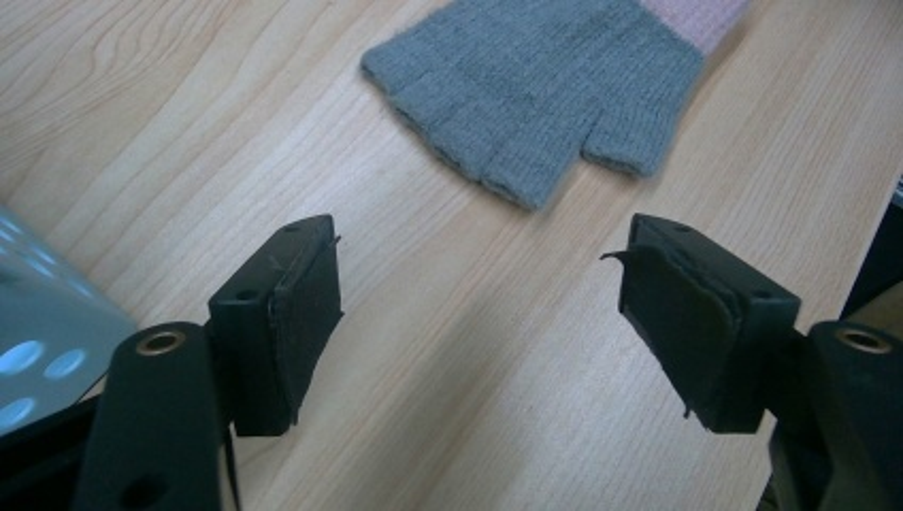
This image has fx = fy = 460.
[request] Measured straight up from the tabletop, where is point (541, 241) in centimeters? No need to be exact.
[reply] 0 cm
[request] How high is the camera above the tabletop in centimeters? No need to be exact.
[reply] 15 cm
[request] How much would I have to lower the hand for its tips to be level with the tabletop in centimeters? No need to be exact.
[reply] 5 cm
